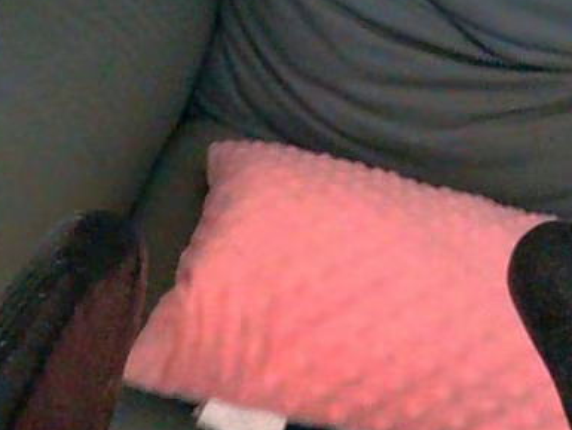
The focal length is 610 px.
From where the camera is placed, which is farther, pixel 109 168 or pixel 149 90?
pixel 149 90

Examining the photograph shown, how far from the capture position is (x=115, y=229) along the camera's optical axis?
0.091 metres

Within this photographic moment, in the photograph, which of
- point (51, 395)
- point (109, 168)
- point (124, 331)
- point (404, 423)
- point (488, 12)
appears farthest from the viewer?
point (488, 12)

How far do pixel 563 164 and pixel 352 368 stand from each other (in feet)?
1.201

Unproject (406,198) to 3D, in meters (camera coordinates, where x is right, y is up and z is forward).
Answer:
(0.080, 0.011, 0.399)

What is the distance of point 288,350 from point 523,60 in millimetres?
354

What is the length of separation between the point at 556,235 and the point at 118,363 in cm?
6.9

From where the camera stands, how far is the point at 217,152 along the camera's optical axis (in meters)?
0.453

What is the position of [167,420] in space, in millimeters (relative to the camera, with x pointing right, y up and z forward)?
(-64, -112, 332)

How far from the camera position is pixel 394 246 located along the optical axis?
35.4cm

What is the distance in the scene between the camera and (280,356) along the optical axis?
0.312 metres

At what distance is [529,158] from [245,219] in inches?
12.89

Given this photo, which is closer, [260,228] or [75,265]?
[75,265]

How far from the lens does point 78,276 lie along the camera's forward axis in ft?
0.252

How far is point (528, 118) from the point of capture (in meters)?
0.543

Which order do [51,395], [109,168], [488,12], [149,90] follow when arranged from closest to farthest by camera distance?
[51,395] → [109,168] → [149,90] → [488,12]

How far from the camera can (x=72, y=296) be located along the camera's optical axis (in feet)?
0.242

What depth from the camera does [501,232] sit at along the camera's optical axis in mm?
390

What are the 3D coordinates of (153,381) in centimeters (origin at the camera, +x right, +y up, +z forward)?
(-6.7, -8.5, 30.9)

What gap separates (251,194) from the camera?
1.238 ft

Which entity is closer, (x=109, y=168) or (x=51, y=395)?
(x=51, y=395)

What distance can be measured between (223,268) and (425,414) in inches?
5.20

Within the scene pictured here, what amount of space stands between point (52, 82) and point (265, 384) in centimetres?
21.0
